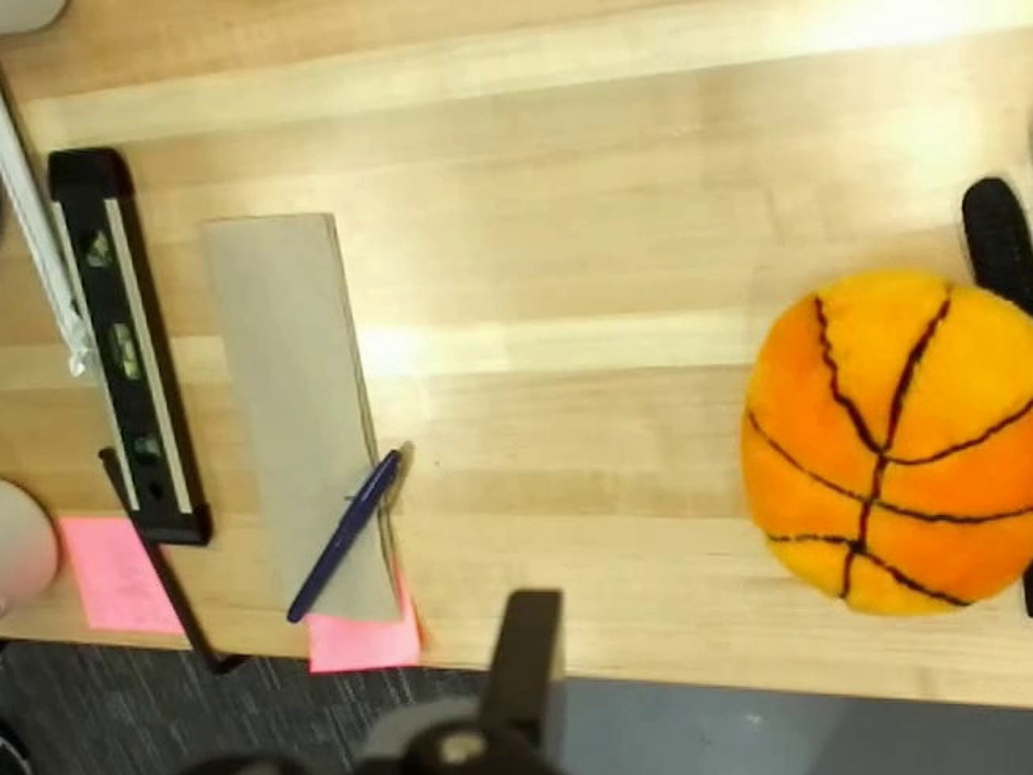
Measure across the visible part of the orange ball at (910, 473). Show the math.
Actual size ≈ 12.8 cm
Edge pixels: (910, 271), (910, 613)
Size in pixels = 613 − 271 = 342 px
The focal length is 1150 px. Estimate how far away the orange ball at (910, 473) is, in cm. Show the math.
Depth = focal length × actual size ÷ size in pixels = 1150 × 12.8 ÷ 342 = 43.0 cm
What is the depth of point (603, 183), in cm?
52.7
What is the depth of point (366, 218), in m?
0.571
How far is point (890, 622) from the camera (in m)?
0.559
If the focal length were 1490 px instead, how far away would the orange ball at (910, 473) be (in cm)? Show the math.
Depth = focal length × actual size ÷ size in pixels = 1490 × 12.8 ÷ 342 = 55.8 cm
